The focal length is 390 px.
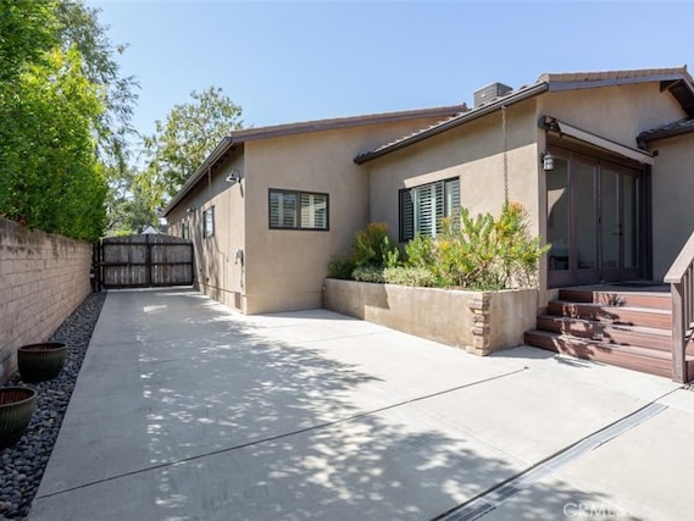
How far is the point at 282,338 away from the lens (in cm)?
688

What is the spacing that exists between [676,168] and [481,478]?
8.95 meters

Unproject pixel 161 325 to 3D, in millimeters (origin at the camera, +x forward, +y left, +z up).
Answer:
(8055, 3877, -1351)

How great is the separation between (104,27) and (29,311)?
15894mm

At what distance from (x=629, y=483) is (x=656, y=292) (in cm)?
493

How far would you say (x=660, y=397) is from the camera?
13.4 feet

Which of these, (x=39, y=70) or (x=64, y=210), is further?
(x=64, y=210)

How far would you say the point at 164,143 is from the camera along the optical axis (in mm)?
24479

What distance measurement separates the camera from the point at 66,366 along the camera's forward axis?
16.9 feet

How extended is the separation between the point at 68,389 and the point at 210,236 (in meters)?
9.06

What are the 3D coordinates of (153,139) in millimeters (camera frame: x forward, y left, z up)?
(24555, 12364, 7695)

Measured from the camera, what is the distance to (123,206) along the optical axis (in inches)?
1571

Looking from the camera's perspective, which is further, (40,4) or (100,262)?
(100,262)

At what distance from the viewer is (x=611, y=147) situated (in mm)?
7416

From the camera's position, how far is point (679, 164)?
26.8 ft

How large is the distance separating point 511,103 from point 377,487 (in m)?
6.32

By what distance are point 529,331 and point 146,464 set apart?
5.72m

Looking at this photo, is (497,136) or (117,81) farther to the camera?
(117,81)

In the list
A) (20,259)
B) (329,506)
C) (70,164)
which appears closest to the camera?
(329,506)

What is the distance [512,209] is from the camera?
255 inches

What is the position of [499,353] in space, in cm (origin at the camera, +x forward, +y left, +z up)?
(584, -231, -140)

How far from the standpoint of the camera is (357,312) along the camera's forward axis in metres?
8.80

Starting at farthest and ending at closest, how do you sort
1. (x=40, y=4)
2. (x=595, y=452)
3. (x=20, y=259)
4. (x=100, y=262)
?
(x=100, y=262), (x=20, y=259), (x=40, y=4), (x=595, y=452)
